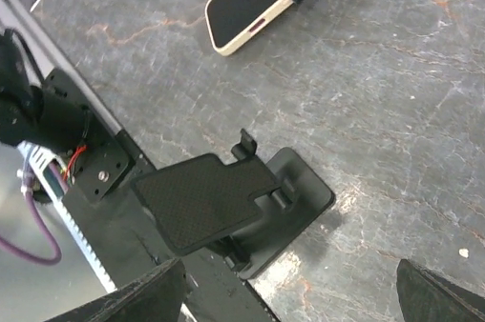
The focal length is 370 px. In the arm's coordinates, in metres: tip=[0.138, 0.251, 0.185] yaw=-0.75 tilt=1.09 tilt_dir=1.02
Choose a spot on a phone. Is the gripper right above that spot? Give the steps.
Phone: pixel (238, 10)
Going straight down, the gripper lands at: (367, 278)
Gap right in the image ≈ -0.111 m
Gap up in the image ≈ 0.266 m
Image right, in the arm's axes = (cos(yaw), sin(yaw)) = (cos(-0.75), sin(-0.75)) = (0.732, -0.682)
Image up, in the arm's axes = (-sin(yaw), cos(yaw)) = (0.682, 0.732)
Move = gap right · image right + gap up · image up = -0.111 · (0.732, -0.682) + 0.266 · (0.682, 0.732) = (0.100, 0.270) m
Goal = tip + move = (0.138, 0.251) + (0.100, 0.270) = (0.238, 0.521) m
Distance to move = √(0.100² + 0.270²) = 0.288 m
Lined up (within 0.02 m)? 0.288 ≥ 0.02, so no
